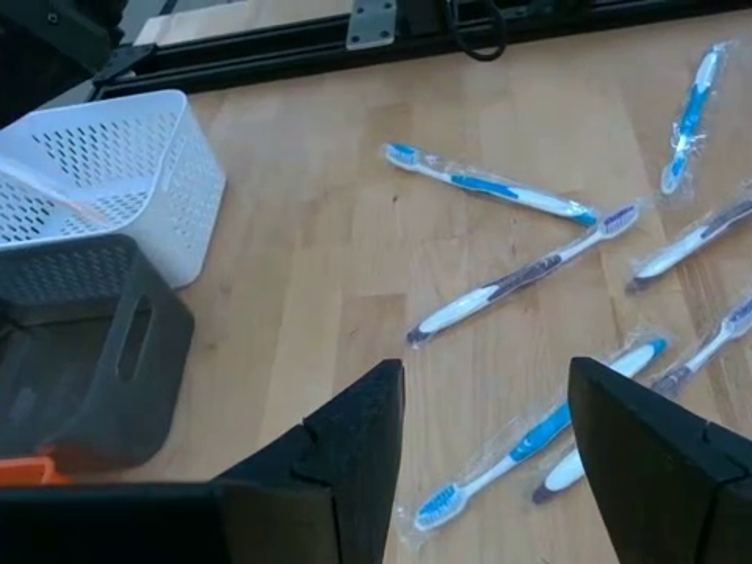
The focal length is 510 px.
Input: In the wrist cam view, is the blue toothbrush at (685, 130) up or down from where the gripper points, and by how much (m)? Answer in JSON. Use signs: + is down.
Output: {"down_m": -0.035}
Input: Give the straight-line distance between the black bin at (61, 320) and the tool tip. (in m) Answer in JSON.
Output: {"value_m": 0.434}
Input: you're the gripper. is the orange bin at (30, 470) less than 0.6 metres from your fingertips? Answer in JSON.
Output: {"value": true}
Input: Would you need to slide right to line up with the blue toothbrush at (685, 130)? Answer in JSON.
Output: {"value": true}
